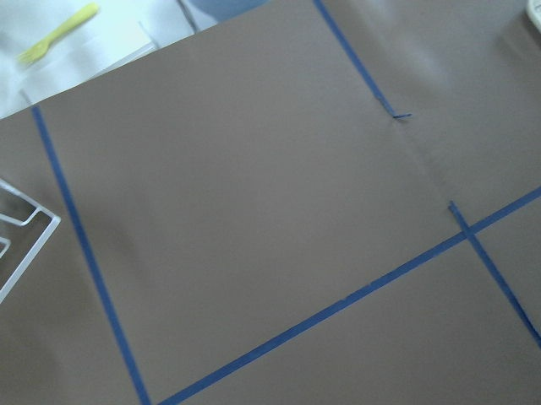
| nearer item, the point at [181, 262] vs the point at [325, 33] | the point at [181, 262] |
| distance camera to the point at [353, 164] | 47.4 cm |
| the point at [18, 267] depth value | 43.0 cm |
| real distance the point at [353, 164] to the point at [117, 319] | 32.1 cm |
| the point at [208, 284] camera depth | 43.4 cm |
